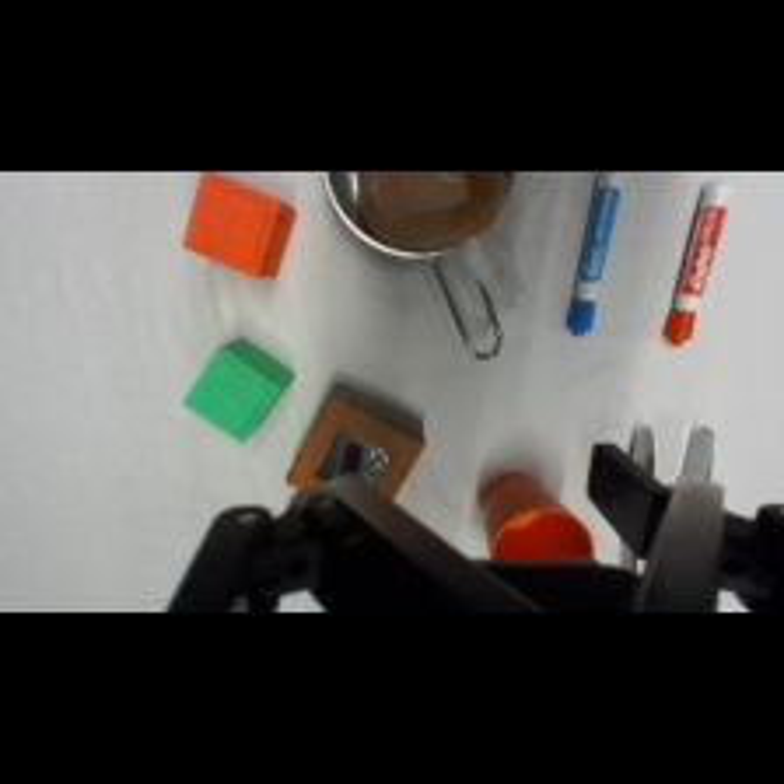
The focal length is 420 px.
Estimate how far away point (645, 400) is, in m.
0.38
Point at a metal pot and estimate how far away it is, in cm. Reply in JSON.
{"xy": [421, 208], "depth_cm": 27.9}
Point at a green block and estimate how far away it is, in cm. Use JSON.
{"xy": [239, 390], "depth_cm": 32.3}
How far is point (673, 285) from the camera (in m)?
0.36
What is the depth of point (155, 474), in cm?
39.6
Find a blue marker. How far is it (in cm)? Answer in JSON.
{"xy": [593, 260], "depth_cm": 33.7}
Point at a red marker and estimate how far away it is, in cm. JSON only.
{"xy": [694, 267], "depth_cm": 34.1}
